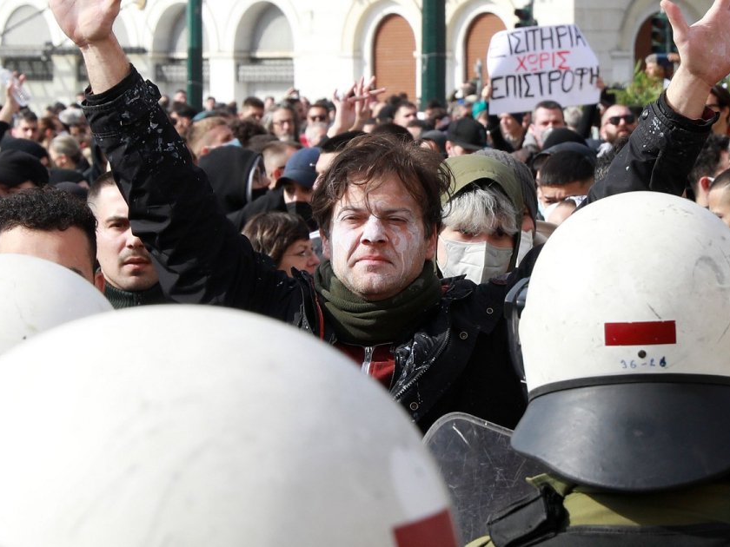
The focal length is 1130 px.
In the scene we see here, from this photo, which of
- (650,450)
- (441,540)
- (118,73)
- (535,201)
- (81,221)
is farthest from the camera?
(535,201)

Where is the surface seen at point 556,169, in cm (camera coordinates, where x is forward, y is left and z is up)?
(634, -109, 59)

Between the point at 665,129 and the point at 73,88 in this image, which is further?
the point at 73,88

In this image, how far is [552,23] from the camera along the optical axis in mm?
27227

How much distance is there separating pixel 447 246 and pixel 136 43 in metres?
33.0

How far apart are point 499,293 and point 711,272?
1.31m

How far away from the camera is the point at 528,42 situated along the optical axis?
968 cm

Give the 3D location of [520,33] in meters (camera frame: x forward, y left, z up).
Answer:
(9.62, -1.33, 2.06)

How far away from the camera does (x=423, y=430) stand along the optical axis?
2.95m

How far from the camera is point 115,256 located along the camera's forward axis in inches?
161

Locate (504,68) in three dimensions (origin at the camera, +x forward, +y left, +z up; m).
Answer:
(9.75, -1.21, 1.79)

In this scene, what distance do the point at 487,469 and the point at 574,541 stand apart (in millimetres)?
378

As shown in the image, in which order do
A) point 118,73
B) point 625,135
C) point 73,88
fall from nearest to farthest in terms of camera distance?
point 118,73
point 625,135
point 73,88

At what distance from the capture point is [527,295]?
189 cm

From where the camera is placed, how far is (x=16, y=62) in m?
38.1

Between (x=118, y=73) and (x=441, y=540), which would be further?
(x=118, y=73)

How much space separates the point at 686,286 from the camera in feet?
5.62

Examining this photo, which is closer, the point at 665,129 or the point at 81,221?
the point at 665,129

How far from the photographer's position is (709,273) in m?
1.74

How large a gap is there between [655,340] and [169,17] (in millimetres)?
34846

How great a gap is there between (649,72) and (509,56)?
13.1 feet

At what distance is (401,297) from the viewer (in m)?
2.96

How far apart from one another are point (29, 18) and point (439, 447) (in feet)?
125
